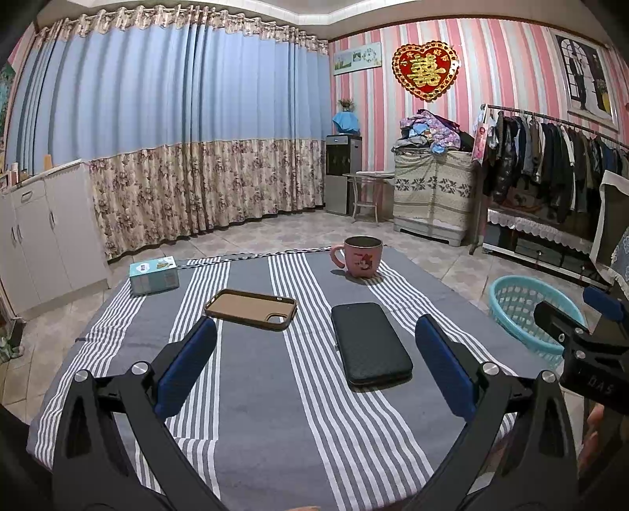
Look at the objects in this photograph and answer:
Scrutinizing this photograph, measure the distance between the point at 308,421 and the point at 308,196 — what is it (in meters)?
3.102

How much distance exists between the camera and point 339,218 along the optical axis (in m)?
2.881

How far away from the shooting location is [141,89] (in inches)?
56.03

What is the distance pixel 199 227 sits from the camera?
7.618 feet

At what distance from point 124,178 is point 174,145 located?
58.0cm

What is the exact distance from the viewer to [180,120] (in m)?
1.822

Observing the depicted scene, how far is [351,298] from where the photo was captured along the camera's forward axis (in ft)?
1.378

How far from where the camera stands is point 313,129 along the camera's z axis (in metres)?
2.916

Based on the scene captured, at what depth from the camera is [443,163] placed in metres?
1.849

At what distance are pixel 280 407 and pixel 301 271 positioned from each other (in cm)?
32.8

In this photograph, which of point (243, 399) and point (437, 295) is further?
point (437, 295)

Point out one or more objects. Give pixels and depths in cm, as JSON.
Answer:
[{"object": "small teal tissue box", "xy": [154, 275], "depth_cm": 41.3}, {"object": "pink mug", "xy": [360, 258], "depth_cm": 46.8}, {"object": "black phone", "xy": [370, 344], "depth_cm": 28.8}, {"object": "brown phone case", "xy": [252, 309], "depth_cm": 38.4}, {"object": "striped tablecloth", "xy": [275, 393], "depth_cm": 23.3}]

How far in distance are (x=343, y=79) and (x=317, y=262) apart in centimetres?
327.8

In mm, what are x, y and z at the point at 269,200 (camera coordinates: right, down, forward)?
(-535, -602, 2860)

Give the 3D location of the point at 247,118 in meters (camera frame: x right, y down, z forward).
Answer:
(-0.729, -1.440, 2.322)

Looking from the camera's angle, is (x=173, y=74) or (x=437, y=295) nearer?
(x=437, y=295)

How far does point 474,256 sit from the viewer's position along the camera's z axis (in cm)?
178.7
